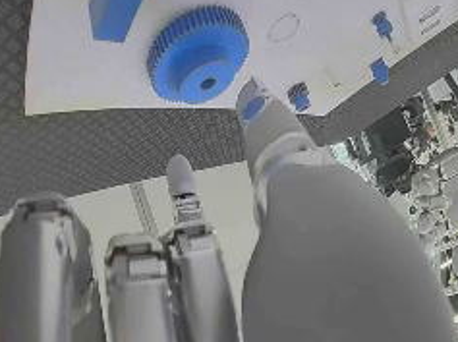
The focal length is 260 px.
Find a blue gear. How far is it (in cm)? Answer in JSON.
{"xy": [201, 51], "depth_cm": 12.5}
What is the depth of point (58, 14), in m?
0.079
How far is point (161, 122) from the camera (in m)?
0.210
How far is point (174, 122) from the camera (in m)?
0.220
